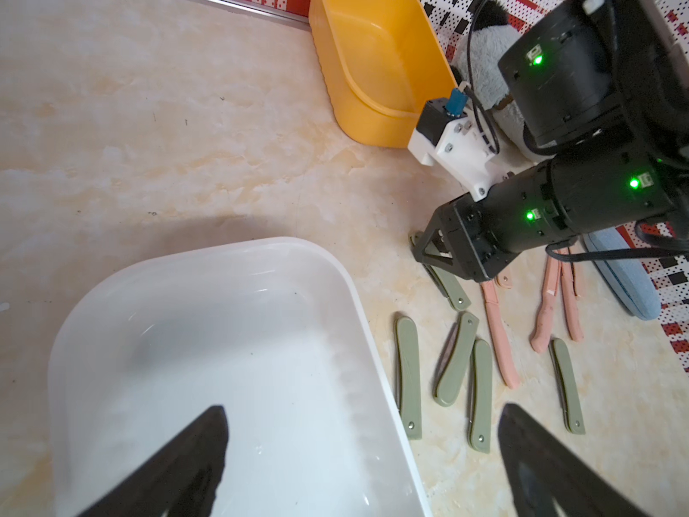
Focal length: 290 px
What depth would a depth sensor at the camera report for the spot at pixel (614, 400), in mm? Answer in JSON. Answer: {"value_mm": 360}
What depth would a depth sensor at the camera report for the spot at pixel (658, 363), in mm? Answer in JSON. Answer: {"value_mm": 422}
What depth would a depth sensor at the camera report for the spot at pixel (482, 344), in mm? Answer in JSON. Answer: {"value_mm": 308}
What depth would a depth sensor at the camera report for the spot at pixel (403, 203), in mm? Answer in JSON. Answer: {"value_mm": 347}
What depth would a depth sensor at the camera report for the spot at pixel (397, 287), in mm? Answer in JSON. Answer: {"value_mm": 303}
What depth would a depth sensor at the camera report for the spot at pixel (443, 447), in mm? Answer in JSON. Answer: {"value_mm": 261}
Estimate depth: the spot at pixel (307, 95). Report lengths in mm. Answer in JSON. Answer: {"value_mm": 352}
